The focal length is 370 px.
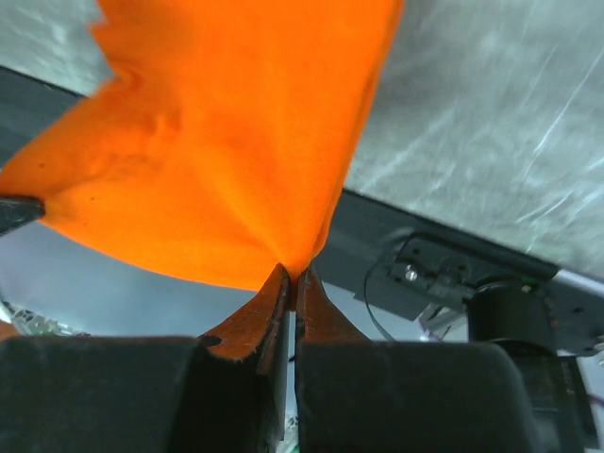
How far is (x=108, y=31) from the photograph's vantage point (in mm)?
251

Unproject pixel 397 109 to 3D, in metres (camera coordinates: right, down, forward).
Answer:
(0.059, -0.077, 0.245)

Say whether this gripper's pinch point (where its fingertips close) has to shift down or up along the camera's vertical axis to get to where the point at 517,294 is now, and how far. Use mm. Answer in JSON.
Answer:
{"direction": "down", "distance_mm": 36}

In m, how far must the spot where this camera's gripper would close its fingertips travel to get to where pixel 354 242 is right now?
0.191

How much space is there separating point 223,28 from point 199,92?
41 millimetres

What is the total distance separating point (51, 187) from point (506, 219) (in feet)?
1.016

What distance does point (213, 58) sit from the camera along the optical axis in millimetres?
231

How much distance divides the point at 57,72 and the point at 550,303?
0.448 meters

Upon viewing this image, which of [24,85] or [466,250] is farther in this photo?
[24,85]

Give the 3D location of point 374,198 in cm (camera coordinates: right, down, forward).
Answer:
(5.2, -2.1, 30.0)

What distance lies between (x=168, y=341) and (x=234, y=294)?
16.91 inches

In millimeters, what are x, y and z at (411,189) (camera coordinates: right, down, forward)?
(78, -27, 284)

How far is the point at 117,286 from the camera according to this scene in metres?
0.528

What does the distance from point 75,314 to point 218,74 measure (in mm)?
603

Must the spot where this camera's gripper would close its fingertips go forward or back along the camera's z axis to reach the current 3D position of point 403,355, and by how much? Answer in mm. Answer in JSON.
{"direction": "back", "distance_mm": 117}

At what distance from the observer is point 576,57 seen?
0.653 ft

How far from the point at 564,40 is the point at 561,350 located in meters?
0.273

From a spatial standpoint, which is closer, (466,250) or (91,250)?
(466,250)

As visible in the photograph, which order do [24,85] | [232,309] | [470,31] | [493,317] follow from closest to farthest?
[470,31] < [493,317] < [24,85] < [232,309]

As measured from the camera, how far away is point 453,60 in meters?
0.217

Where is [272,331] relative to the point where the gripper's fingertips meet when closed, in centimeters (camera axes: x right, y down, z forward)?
(-0.3, 0.5, -6.8)

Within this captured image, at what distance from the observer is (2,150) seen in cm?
39.0

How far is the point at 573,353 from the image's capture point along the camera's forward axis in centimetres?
33.7

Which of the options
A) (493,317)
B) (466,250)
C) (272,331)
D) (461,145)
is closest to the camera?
(272,331)

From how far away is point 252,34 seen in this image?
21.8 centimetres

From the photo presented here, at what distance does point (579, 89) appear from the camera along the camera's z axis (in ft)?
0.683

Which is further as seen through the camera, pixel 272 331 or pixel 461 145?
pixel 461 145
